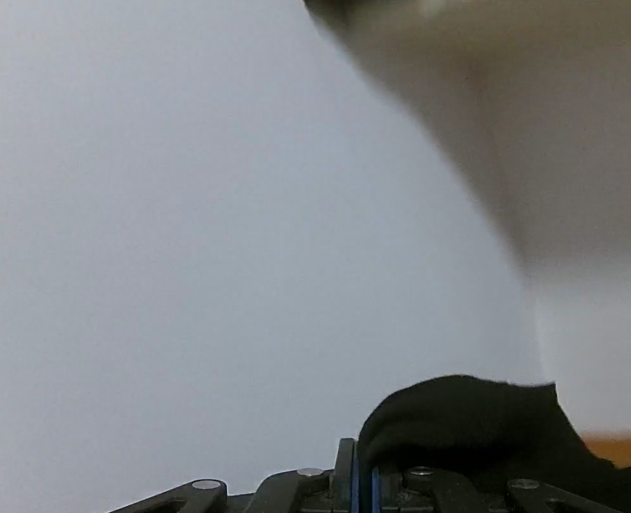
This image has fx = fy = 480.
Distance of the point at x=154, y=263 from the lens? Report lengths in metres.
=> About 0.193 m
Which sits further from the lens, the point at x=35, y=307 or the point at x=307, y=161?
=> The point at x=307, y=161
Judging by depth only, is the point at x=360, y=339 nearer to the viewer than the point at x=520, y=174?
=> Yes
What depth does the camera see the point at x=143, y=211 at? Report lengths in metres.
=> About 0.194 m
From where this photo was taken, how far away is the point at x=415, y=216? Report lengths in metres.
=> About 0.328 m
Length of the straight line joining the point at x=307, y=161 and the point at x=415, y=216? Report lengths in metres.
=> About 0.098 m
